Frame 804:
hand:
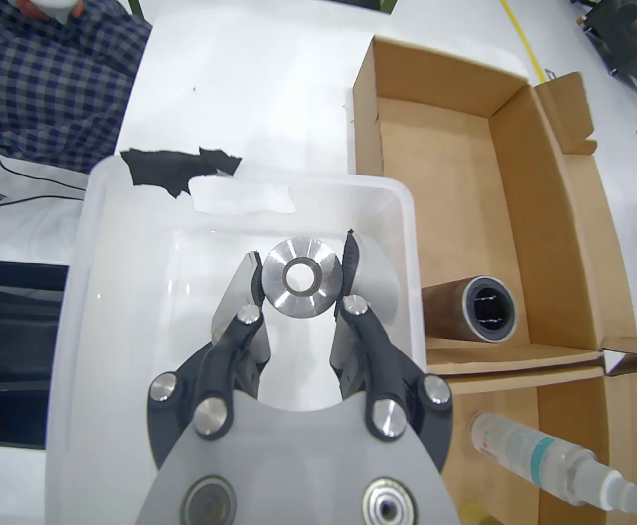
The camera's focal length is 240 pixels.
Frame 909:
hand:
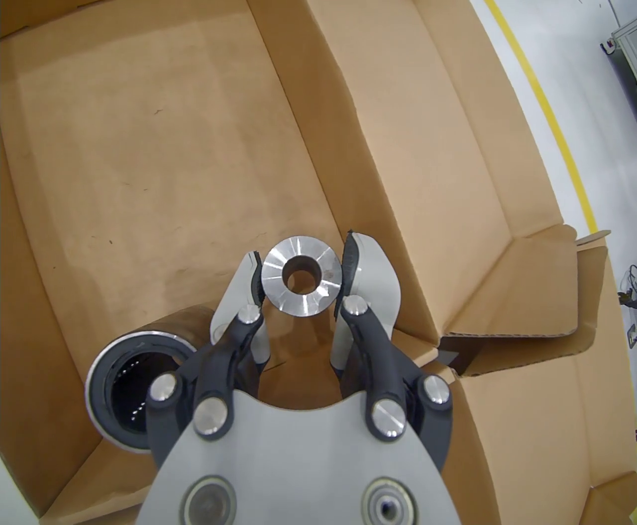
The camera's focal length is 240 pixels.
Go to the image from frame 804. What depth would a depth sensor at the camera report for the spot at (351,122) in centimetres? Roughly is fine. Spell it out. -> Twenty-eight centimetres.
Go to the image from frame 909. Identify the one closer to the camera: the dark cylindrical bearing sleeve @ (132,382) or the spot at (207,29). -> The dark cylindrical bearing sleeve @ (132,382).
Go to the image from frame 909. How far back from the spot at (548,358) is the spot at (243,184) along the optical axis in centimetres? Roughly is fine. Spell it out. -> Seven centimetres.
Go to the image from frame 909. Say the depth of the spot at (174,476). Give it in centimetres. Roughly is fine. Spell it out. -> Five centimetres.
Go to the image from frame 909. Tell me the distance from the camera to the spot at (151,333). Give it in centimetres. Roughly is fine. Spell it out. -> Ten centimetres.
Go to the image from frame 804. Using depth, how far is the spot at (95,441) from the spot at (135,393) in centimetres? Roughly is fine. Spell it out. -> Five centimetres.
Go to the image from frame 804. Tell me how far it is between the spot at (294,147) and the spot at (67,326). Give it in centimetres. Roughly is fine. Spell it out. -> Twenty-four centimetres.
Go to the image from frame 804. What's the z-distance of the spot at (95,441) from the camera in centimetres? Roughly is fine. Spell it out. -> Thirteen centimetres.
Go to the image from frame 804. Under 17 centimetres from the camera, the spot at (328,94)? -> No.
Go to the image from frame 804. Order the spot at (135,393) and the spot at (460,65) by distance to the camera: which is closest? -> The spot at (135,393).
